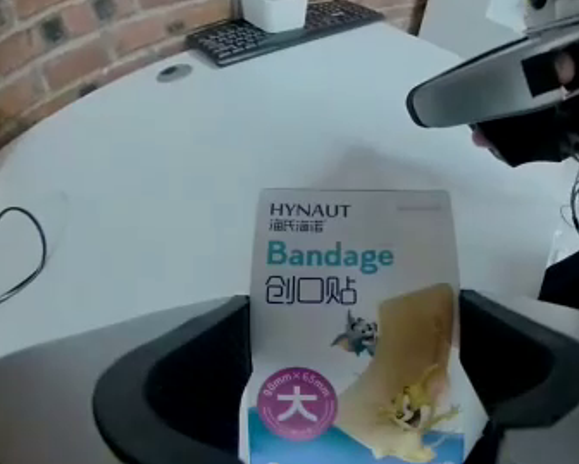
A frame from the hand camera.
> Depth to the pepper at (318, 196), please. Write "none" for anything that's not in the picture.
none
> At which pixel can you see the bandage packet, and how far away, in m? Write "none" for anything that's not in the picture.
(348, 250), 0.107 meters
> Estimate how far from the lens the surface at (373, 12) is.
0.452 meters
